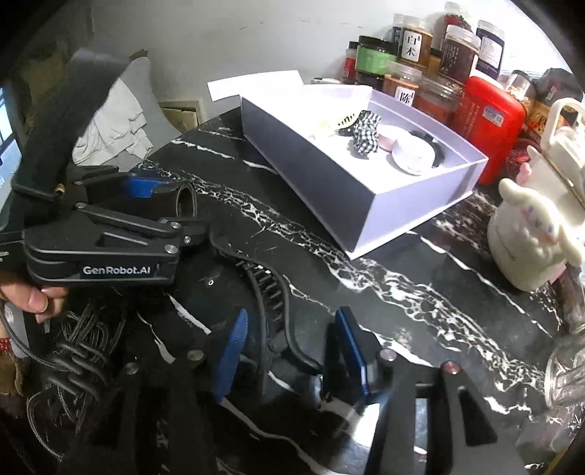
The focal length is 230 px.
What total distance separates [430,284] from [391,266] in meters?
0.04

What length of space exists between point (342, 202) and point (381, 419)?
0.12 metres

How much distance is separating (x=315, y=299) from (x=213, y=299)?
0.07 metres

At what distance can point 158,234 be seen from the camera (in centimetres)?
10.2

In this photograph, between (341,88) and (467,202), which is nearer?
(467,202)

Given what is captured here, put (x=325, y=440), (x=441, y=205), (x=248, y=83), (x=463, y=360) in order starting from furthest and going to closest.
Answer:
(x=248, y=83) > (x=441, y=205) > (x=463, y=360) > (x=325, y=440)

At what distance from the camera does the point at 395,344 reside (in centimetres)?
12.2

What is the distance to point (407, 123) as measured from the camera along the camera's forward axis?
10.27 inches

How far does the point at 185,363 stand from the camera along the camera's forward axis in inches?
2.72

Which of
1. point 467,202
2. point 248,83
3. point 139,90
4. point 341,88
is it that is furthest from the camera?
point 139,90

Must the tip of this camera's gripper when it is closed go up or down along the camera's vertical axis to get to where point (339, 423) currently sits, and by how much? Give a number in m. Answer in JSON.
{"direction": "down", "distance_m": 0.057}

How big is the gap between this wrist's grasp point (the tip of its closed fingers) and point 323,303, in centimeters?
2.2

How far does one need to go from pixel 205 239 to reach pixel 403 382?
15.8 centimetres

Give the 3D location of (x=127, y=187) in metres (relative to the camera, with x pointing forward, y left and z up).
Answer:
(0.143, 0.134, 0.054)

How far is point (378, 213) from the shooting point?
128 millimetres

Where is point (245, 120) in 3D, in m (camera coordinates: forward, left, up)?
(0.240, 0.056, 0.165)

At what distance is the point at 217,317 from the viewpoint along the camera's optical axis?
0.430ft

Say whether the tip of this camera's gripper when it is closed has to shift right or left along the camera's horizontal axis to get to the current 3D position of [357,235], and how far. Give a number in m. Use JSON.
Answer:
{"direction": "right", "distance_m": 0.043}

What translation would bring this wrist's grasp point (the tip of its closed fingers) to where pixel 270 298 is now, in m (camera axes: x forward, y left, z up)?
(0.010, 0.014, 0.008)

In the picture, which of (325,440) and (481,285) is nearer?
(325,440)

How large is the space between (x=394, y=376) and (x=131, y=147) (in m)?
0.95

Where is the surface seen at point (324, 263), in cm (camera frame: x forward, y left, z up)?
(15.6, -2.4, -0.7)

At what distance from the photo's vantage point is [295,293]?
0.14 m

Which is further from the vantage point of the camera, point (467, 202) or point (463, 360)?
point (467, 202)

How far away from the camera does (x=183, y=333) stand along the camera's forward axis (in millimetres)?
124

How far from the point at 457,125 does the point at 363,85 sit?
163 millimetres

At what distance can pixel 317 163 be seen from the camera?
146 millimetres
